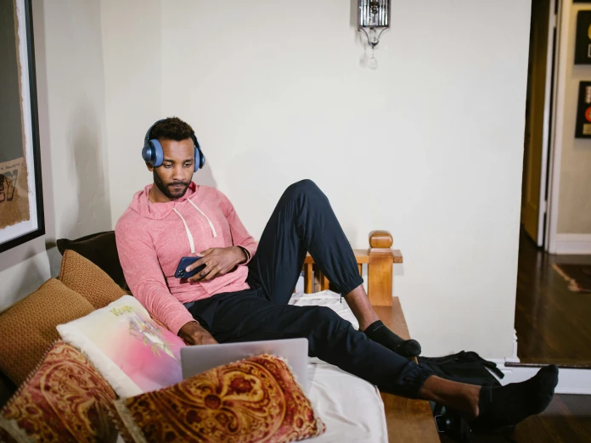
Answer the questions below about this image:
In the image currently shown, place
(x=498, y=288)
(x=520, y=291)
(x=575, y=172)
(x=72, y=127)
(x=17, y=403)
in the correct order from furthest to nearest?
(x=575, y=172), (x=520, y=291), (x=498, y=288), (x=72, y=127), (x=17, y=403)

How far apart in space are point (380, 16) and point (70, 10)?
122 centimetres

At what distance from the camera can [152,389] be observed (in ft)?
4.90

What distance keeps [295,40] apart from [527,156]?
141 inches

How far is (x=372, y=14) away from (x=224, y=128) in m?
0.78

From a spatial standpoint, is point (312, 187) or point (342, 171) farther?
point (342, 171)

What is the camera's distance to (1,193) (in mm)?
1771

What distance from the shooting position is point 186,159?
2045 millimetres

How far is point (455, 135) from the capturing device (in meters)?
2.60

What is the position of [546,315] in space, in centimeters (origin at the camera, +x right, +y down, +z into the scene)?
(140, 53, 341)

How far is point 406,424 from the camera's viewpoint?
5.23 feet

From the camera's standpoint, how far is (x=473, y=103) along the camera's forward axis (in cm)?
258

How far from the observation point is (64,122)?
225 centimetres

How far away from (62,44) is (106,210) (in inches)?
29.3

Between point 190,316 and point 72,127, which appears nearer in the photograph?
point 190,316

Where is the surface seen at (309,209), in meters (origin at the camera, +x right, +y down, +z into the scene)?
(0.05, -0.04, 2.01)

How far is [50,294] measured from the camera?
5.23 feet

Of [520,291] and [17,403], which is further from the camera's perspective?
[520,291]

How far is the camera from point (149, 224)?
2031mm

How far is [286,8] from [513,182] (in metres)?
1.22

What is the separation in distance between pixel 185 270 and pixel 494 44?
1.59 meters

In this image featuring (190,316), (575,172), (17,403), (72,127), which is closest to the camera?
(17,403)

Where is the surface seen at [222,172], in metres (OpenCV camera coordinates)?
(-0.32, -0.22, 2.68)
